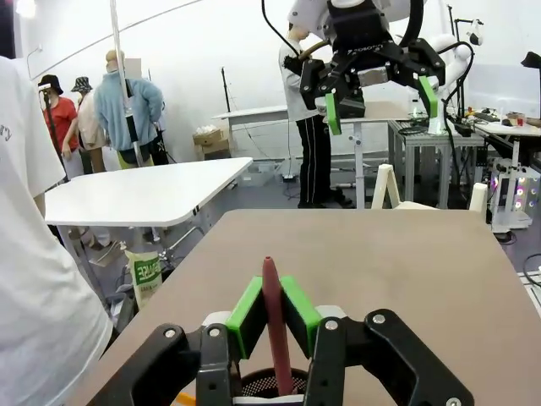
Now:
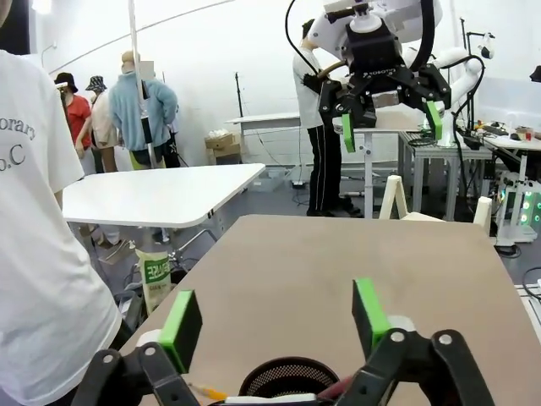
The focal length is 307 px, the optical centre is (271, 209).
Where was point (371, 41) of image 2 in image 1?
[355, 15]
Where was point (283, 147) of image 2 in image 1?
[272, 141]
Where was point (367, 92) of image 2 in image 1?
[352, 69]
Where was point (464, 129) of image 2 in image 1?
[455, 117]
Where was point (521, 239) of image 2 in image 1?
[516, 226]
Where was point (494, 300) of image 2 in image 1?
[497, 291]
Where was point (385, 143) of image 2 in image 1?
[374, 133]
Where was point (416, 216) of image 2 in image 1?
[409, 205]
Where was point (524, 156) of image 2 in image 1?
[516, 142]
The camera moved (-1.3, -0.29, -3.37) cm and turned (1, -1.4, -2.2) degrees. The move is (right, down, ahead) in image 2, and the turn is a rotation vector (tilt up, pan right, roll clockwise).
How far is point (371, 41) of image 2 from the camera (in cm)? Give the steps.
In image 1: (355, 15)
Lens distortion: too large to triangulate
Depth by eye ≈ 30.5 cm
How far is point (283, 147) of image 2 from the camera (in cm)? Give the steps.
In image 1: (272, 141)
Lens distortion: small
Without the rotation = (272, 141) rotated by (-1, 1.4, 2.2) degrees = (282, 147)
Shift in x = 282 − 283 = -1 px, too small to triangulate
Depth by eye ≈ 409.8 cm
